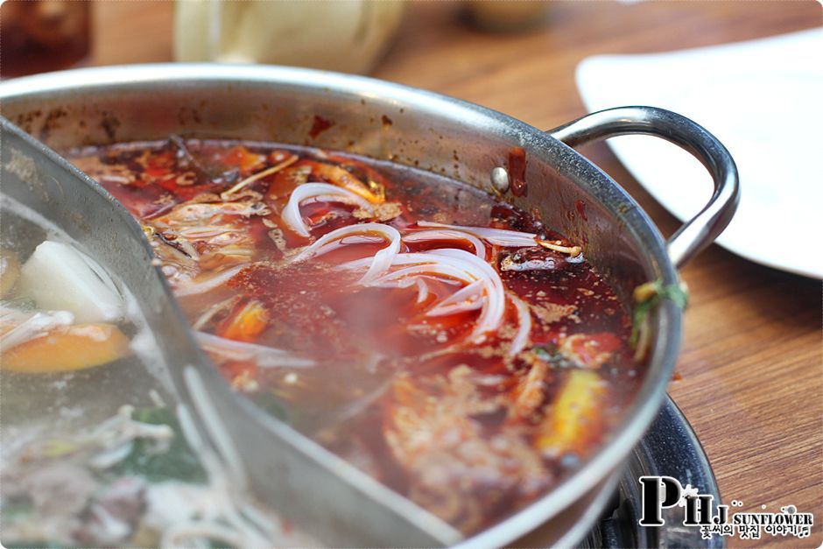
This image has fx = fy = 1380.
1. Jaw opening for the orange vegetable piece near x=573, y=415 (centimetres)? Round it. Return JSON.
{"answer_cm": 2}
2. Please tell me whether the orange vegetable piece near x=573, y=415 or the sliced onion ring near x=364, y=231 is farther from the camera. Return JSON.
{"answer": "sliced onion ring"}
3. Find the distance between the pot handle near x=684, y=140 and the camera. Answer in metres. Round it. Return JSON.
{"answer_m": 0.52}
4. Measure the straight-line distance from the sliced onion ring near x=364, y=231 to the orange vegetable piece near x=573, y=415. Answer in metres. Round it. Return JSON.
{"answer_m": 0.14}
